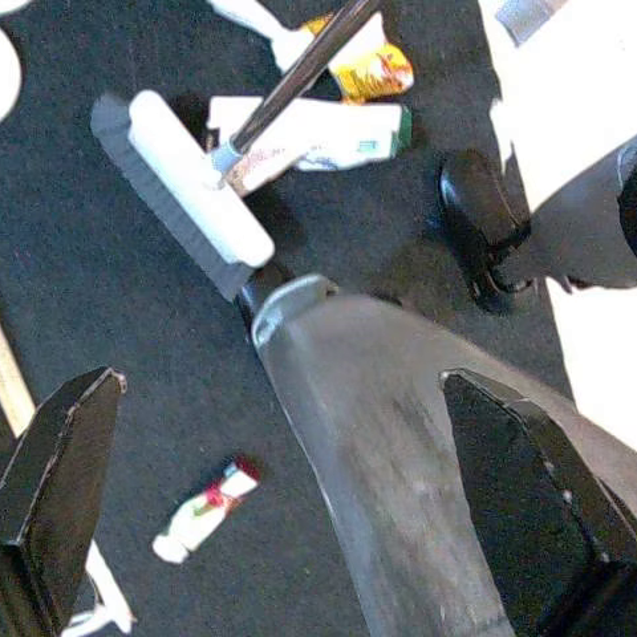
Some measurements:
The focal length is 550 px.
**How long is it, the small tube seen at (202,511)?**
I'd put the small tube seen at (202,511) at 161 millimeters.

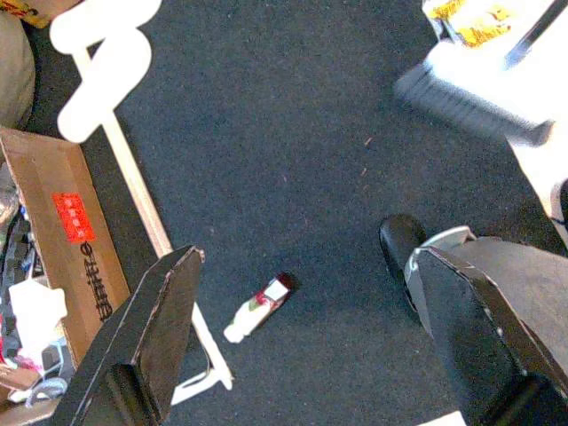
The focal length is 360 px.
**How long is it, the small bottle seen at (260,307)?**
I'd put the small bottle seen at (260,307) at 164 millimeters.

